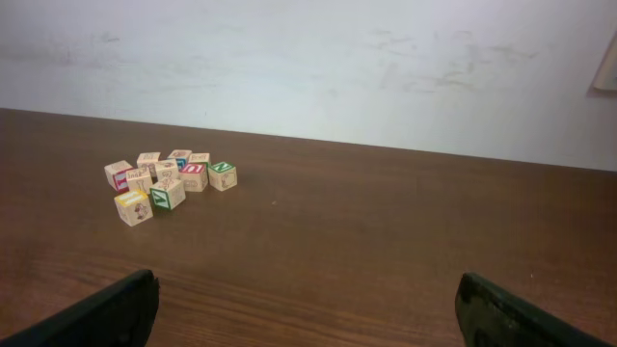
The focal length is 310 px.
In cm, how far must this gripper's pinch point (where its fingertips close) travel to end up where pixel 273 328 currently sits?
20.5

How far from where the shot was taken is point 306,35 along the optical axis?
0.549m

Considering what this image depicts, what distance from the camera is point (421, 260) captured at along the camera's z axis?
34.7cm

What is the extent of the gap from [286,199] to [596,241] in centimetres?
39.6

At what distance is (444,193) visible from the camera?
0.475 metres

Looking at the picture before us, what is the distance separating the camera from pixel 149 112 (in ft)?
2.248

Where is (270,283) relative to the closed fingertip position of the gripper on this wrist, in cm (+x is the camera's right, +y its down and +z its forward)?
(-3.5, 7.7, 21.9)

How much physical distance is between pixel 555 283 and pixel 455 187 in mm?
193

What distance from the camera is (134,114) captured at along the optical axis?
2.276 ft

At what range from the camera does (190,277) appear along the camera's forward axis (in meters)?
0.316

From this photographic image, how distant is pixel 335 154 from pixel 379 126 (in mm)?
105

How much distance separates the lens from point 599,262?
35.3cm

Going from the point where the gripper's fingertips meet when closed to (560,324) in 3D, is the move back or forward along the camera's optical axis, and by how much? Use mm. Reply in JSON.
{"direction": "back", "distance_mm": 32}

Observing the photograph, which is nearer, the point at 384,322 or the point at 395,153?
the point at 384,322

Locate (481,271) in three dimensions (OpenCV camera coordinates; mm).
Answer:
(190, 107, 335)

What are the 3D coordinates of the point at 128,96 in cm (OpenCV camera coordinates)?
(-38.5, -16.4, 67.7)

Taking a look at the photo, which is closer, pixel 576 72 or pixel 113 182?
pixel 113 182

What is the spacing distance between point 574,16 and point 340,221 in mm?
460

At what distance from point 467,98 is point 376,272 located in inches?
14.93

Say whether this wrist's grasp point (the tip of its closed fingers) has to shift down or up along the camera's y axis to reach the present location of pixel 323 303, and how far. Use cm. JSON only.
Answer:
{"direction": "down", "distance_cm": 8.9}

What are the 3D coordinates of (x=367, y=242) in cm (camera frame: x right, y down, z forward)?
(7.4, 8.3, 37.2)

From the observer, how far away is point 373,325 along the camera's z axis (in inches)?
10.85

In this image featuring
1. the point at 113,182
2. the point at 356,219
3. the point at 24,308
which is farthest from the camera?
the point at 113,182

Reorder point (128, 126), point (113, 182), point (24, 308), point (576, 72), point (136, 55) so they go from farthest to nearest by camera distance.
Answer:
point (128, 126) > point (136, 55) > point (576, 72) > point (113, 182) > point (24, 308)

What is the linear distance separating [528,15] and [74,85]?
0.879 meters

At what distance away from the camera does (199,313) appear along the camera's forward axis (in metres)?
0.280

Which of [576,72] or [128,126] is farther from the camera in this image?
[128,126]
